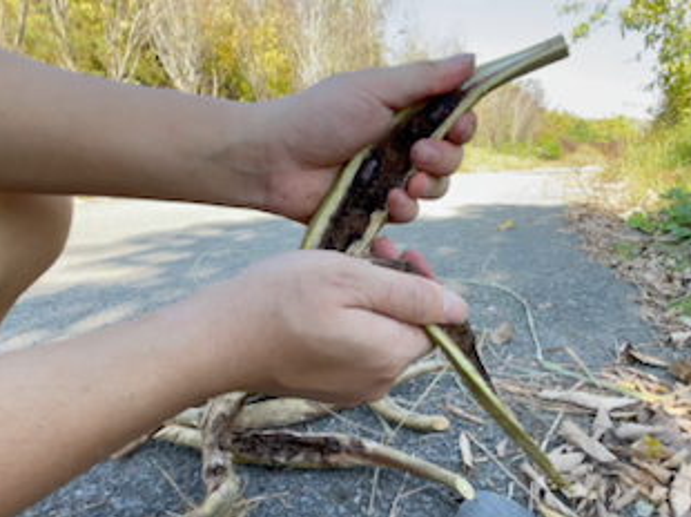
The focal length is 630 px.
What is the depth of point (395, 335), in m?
0.352
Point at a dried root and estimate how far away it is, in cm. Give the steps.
Pixel: (319, 453)
Endpoints: (157, 433), (469, 482)
Size in pixels = sqrt((469 - 157)^2 + (482 - 433)^2) = 316 px
Actual size: about 22.0 cm
Depth = focal length * actual size / size in pixels = 630 * 22.0 / 316 = 43.9 cm
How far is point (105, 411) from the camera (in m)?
0.282
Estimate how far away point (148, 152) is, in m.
0.457
